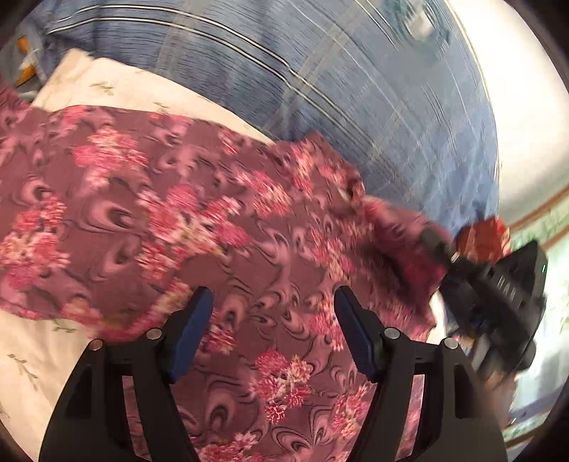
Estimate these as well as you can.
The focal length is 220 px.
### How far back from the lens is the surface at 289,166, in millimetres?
approx. 224 mm

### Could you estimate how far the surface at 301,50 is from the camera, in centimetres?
approx. 16.2 cm

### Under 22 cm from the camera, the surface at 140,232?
yes

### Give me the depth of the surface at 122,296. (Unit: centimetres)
approx. 8.7 cm

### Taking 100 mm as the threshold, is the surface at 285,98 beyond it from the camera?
yes

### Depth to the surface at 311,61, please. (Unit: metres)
approx. 0.173 m

